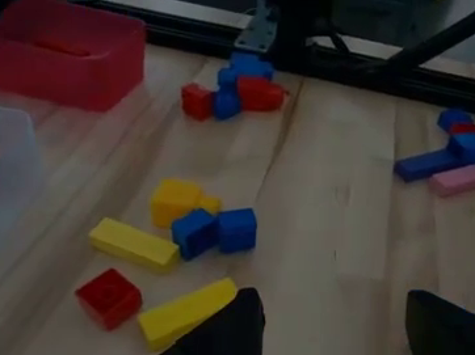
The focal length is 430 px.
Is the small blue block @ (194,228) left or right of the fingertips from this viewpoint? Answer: Left
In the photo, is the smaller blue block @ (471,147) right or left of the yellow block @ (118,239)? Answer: Right
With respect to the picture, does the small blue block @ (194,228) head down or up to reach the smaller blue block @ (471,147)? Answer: Up
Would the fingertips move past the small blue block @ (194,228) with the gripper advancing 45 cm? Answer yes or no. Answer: Yes
